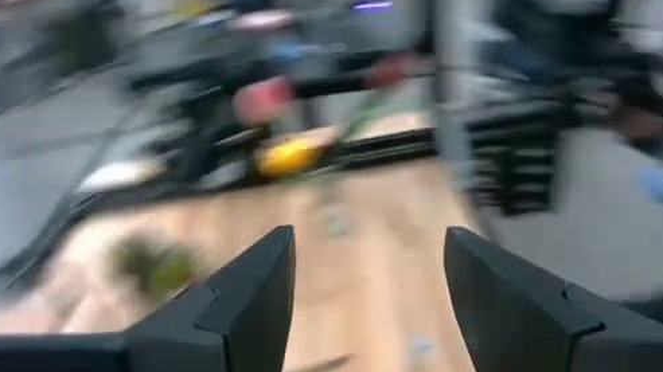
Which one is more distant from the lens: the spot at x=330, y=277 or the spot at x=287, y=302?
The spot at x=330, y=277
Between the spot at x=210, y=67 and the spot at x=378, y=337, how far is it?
Roughly 45.0 centimeters
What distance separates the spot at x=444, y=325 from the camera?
Roughly 57.3 centimeters
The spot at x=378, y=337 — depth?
Roughly 57.1 centimeters
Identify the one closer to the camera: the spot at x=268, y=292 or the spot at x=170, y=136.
The spot at x=268, y=292
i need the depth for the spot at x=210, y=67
Roughly 64.2 centimeters
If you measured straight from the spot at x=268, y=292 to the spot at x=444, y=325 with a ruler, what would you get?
Roughly 54.6 centimeters
